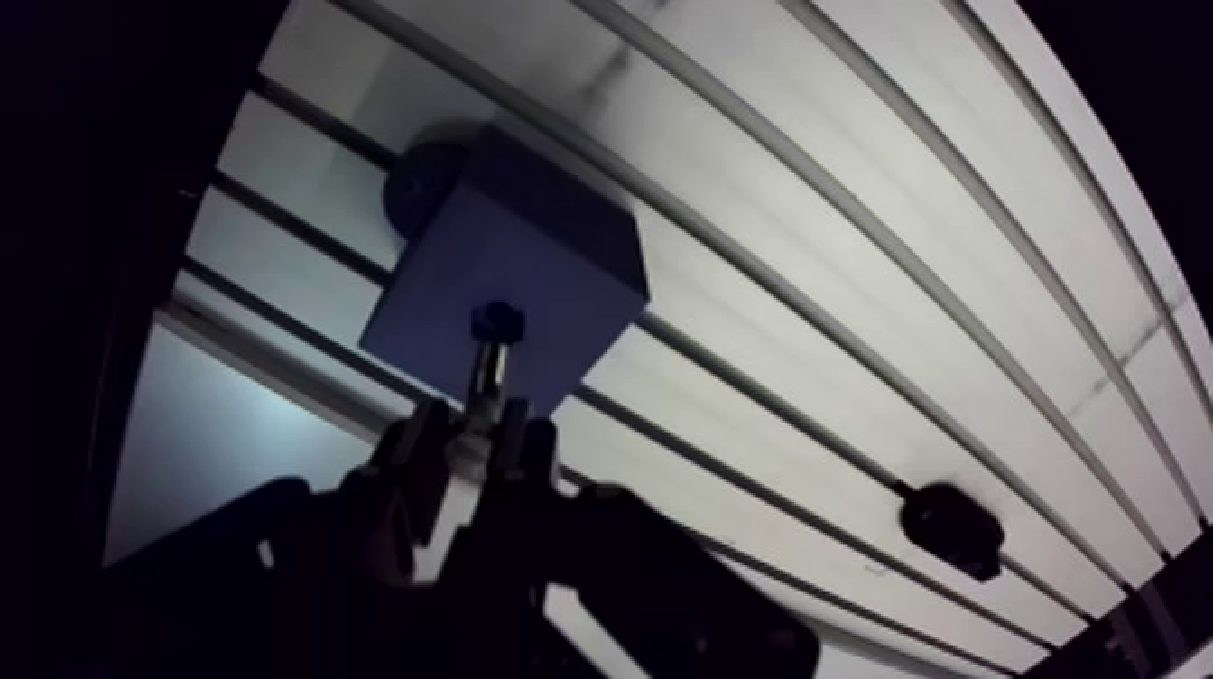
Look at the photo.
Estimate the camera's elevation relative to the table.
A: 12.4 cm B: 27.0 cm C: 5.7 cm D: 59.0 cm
B
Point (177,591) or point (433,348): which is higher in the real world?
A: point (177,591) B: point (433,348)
A
